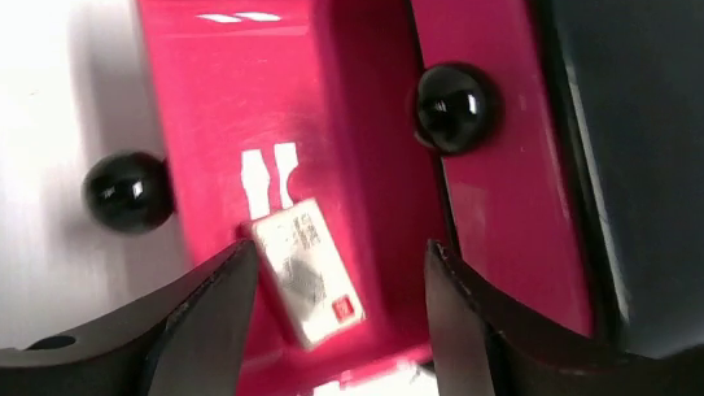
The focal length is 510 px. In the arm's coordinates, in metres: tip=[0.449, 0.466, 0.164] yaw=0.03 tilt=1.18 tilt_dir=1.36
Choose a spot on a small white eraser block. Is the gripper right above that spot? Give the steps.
Small white eraser block: at (310, 273)
Going straight down, the gripper lands at: (276, 266)
Offset right in the image ≈ 0.014 m
Offset up in the image ≈ -0.002 m
Image right, in the arm's axes = (cos(yaw), sin(yaw)) = (cos(0.03), sin(0.03)) = (1.000, 0.030)
Image up, in the arm's axes = (-sin(yaw), cos(yaw)) = (-0.030, 1.000)
Move = offset right × image right + offset up × image up = 0.014 × (1.000, 0.030) + (-0.002) × (-0.030, 1.000) = (0.014, -0.002) m
Target = tip + move = (0.449, 0.466) + (0.014, -0.002) = (0.463, 0.464) m
Distance to move = √(0.014² + (-0.002)²) = 0.014 m
Lined up (within 0.02 m)? 0.014 < 0.02, so yes
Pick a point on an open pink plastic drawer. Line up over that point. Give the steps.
Open pink plastic drawer: at (205, 33)
Going straight down, the gripper lands at: (276, 266)
Offset right in the image ≈ -0.031 m
Offset up in the image ≈ 0.095 m
Image right, in the arm's axes = (cos(yaw), sin(yaw)) = (cos(0.03), sin(0.03)) = (1.000, 0.030)
Image up, in the arm's axes = (-sin(yaw), cos(yaw)) = (-0.030, 1.000)
Move = offset right × image right + offset up × image up = -0.031 × (1.000, 0.030) + 0.095 × (-0.030, 1.000) = (-0.034, 0.094) m
Target = tip + move = (0.449, 0.466) + (-0.034, 0.094) = (0.415, 0.560) m
Distance to move = √((-0.034)² + 0.094²) = 0.100 m
Lined up before moving (within 0.02 m)? 0.100 ≥ 0.02, so no
